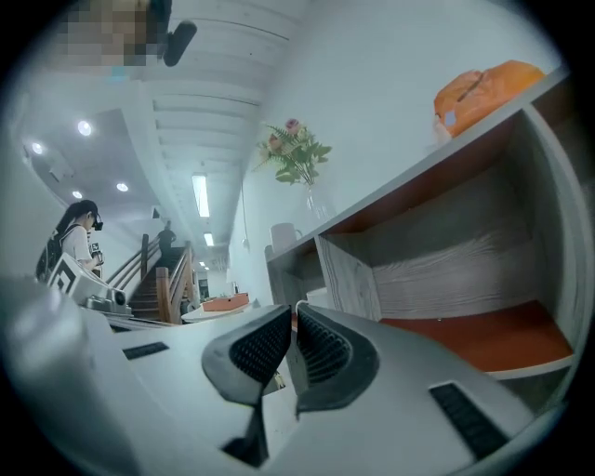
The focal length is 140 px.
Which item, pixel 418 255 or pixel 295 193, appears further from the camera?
pixel 295 193

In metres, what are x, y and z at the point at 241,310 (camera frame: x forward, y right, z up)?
(0.869, -0.382, -0.510)

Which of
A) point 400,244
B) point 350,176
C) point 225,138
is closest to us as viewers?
point 400,244

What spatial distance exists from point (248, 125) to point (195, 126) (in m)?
0.633

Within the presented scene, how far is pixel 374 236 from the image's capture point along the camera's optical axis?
0.922ft

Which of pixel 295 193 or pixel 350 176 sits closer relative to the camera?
pixel 350 176

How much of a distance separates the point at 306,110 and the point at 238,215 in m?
1.806

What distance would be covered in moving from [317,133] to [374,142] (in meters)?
0.244

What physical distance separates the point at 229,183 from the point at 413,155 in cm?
262.0

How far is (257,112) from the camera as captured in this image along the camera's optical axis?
3.911 ft

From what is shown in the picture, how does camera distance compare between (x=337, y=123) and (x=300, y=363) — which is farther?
(x=300, y=363)

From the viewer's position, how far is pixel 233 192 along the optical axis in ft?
8.268

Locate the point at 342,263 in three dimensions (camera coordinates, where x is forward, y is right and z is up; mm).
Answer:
(255, 87, -52)

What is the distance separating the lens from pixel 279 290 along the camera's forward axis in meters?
0.493

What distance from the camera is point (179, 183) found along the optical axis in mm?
1882

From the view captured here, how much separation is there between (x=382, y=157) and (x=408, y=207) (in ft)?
0.430

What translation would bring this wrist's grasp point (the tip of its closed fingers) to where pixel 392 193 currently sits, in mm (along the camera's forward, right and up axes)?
(39, 122, 104)

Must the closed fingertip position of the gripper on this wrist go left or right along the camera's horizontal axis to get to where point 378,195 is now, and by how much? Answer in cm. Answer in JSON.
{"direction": "right", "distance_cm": 10.8}

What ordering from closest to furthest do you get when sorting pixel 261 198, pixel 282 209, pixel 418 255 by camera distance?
pixel 418 255, pixel 282 209, pixel 261 198

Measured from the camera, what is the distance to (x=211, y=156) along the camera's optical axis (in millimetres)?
1648

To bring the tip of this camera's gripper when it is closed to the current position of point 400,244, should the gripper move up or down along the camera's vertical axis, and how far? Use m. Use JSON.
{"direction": "up", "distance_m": 0.036}

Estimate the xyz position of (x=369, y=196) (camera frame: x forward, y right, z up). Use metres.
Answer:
(0.167, 0.094, 0.051)

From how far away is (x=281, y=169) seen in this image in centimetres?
33.1

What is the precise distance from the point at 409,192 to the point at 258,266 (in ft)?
3.744

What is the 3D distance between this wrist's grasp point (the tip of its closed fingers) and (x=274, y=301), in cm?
41.4

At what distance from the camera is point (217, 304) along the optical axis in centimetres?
82.8

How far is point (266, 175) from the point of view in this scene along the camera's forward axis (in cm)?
90.7
